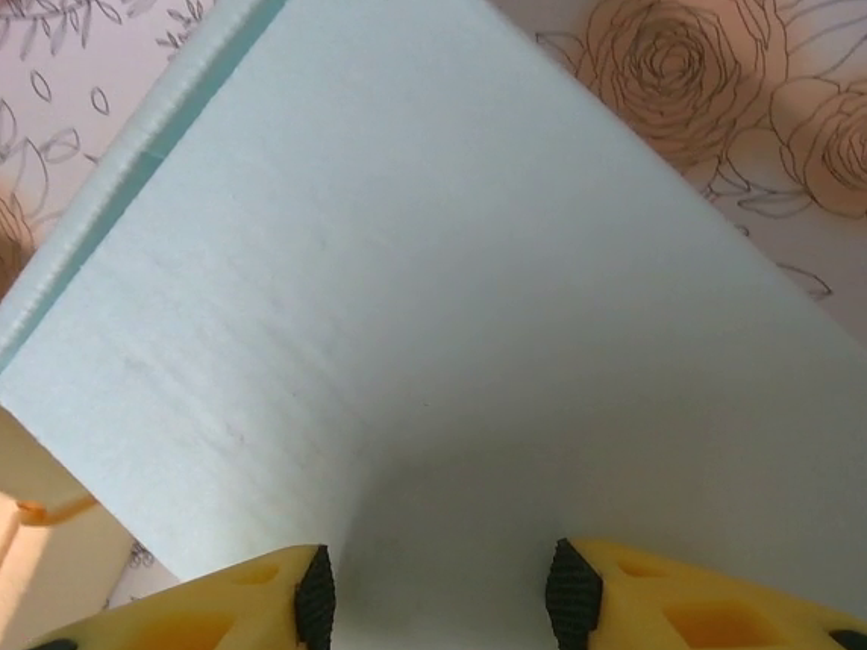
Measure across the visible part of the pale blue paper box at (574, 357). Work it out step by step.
Actual size: about 8.4 cm
Opposite edges: (340, 611), (712, 208)
Size in pixels = sqrt((712 - 340)^2 + (611 - 208)^2) = 548 px
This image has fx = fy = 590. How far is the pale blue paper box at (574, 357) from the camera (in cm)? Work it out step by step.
Depth = focal length * actual size / size in pixels = 590 * 8.4 / 548 = 9.0 cm
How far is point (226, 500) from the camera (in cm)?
9.7
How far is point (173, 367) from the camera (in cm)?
9.5
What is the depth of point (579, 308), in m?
0.09
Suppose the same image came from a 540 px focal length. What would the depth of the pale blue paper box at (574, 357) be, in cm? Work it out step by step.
Depth = focal length * actual size / size in pixels = 540 * 8.4 / 548 = 8.3 cm
